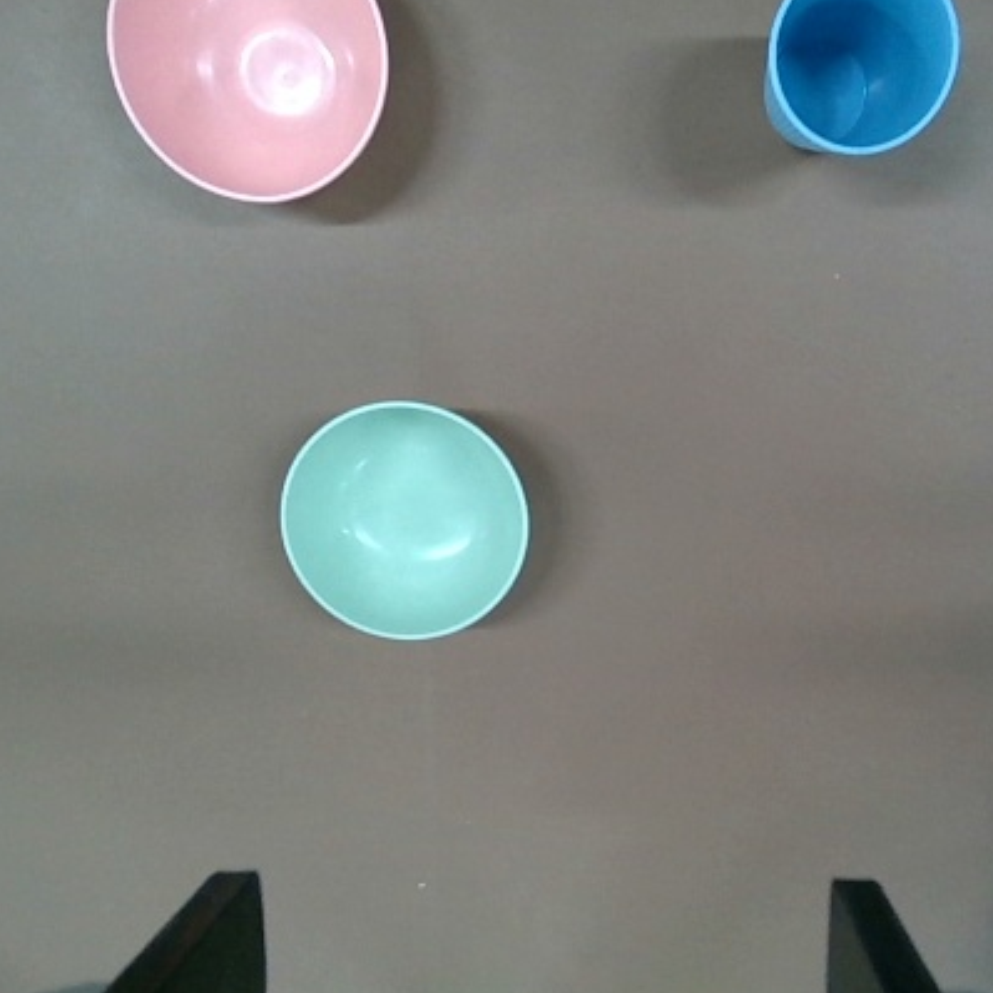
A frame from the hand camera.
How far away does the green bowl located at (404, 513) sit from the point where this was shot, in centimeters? 58.6 cm.
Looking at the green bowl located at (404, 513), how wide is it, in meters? 0.139 m.
